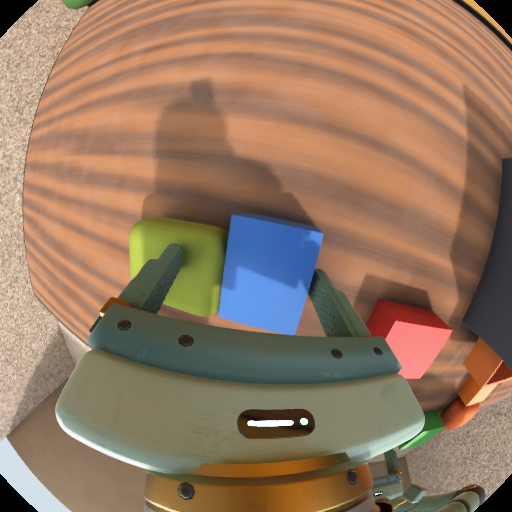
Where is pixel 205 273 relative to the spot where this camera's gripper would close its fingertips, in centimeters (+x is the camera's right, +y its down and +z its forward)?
(-3.2, 0.4, -0.4)

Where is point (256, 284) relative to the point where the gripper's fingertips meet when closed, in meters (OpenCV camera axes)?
(0.006, 0.012, -0.003)

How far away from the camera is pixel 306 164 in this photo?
164mm

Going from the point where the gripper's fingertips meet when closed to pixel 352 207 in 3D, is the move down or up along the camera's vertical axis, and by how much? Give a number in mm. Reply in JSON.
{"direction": "up", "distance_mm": 53}

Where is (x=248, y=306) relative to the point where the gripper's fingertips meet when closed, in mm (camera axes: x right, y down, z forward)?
(0, 30, 3)

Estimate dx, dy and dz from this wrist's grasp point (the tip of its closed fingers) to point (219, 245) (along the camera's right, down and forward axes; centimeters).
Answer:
(-2.1, -1.7, -0.4)

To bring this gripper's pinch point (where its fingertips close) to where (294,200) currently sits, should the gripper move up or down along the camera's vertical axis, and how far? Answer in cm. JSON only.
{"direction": "up", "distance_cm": 5.9}

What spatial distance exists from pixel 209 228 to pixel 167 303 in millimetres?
76

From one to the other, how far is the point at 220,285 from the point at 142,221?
90 mm

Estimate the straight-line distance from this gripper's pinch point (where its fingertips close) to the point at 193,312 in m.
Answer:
0.061

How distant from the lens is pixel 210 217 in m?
0.192

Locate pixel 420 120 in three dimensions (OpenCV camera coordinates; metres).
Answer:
(0.171, -0.141, 0.126)

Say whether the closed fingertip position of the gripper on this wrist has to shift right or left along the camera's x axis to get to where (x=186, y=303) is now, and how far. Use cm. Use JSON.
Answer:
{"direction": "left", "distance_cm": 5.1}

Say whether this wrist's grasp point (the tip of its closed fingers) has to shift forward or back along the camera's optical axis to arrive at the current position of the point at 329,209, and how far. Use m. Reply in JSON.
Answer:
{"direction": "forward", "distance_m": 0.019}

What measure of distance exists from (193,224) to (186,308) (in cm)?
7.2

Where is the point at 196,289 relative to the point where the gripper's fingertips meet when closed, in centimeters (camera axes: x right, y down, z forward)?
(-4.0, 1.7, -0.1)

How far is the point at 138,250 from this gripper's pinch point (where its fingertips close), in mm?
95

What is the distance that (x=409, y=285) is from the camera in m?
0.173

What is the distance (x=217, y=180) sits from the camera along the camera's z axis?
18.1 cm

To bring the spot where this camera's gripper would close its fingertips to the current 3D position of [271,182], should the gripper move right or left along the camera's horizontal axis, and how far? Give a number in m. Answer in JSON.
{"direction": "right", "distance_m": 0.020}
